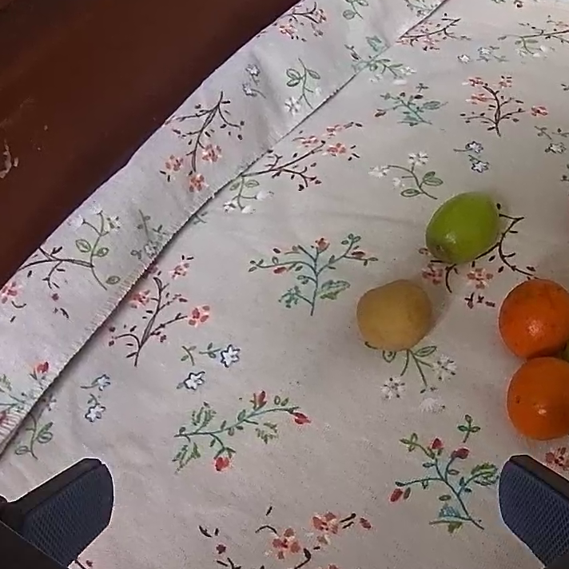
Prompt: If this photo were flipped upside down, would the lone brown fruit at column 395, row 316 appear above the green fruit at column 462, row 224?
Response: Yes

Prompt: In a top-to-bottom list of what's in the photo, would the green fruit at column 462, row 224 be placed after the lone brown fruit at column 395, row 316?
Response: No

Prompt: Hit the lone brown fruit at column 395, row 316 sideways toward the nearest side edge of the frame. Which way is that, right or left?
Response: Right

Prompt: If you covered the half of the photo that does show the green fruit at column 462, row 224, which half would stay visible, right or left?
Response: Left

